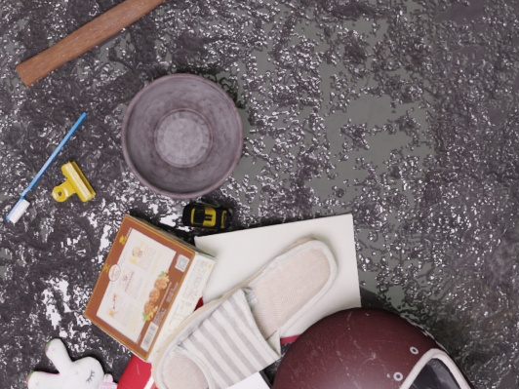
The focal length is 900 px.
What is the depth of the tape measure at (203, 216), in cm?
110.7
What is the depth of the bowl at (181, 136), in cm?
108.8
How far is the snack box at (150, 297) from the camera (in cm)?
109.1
